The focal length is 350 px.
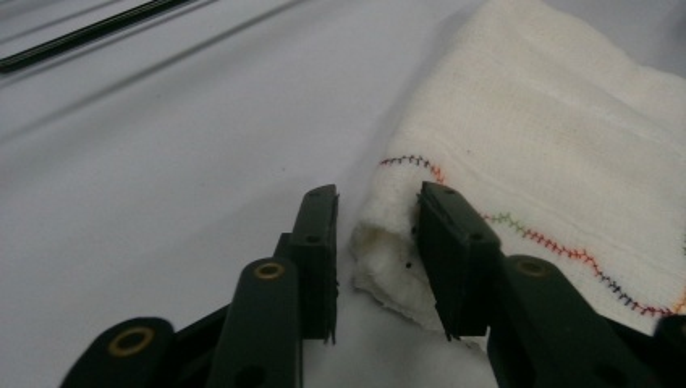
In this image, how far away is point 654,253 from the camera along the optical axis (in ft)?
0.328

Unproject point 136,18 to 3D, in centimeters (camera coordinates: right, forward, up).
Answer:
(-8.3, 14.0, 7.1)

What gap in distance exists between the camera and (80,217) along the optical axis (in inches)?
4.20

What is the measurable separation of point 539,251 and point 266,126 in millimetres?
98

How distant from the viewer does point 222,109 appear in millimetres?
130

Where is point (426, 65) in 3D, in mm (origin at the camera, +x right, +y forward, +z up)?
(37, 156, 57)

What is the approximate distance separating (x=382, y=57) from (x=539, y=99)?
6.6 cm

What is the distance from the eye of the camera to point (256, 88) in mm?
136

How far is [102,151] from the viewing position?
11.6cm

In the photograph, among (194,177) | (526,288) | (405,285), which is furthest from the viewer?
(194,177)

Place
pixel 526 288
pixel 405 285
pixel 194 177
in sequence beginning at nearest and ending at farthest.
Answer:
pixel 526 288, pixel 405 285, pixel 194 177

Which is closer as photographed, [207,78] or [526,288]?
[526,288]

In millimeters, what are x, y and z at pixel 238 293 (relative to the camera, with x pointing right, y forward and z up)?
(-19, 62, -18)

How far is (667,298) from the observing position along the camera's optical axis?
9.6cm

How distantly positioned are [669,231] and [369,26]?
13.5cm

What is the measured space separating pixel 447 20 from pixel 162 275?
165 mm

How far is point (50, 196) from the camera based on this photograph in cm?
10.8

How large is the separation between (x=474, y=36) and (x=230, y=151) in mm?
100

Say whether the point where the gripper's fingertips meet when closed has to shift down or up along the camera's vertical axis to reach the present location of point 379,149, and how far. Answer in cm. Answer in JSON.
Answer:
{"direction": "up", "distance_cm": 2.5}

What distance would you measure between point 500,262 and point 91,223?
114mm

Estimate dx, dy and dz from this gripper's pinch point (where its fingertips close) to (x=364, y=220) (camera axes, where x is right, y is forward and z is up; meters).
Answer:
(-0.004, -0.023, 0.001)

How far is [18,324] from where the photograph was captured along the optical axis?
0.093 metres

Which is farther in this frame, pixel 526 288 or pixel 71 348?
pixel 71 348

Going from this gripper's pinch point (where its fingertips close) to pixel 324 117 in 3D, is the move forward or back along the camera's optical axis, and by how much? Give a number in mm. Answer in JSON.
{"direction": "forward", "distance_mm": 22}

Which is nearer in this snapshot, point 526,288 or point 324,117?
point 526,288

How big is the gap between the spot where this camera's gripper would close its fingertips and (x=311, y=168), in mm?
30

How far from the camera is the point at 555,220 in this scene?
100 mm
